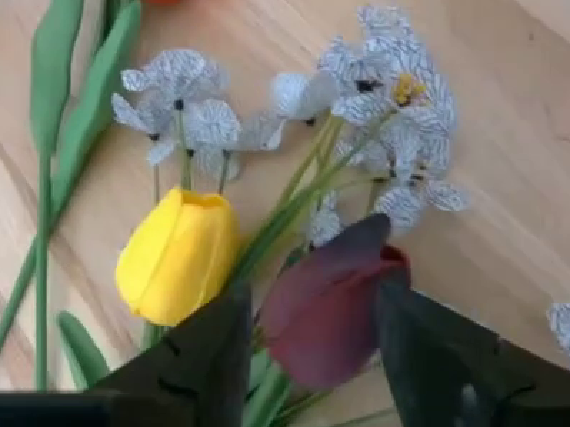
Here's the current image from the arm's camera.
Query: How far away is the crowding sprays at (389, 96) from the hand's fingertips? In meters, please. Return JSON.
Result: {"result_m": 0.081}
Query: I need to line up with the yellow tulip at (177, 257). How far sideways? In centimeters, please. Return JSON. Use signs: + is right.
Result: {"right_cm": -3.8}
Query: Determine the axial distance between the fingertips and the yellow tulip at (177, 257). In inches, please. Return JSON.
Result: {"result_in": 1.3}
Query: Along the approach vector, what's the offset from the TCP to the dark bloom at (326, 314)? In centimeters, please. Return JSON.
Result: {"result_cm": 0.6}
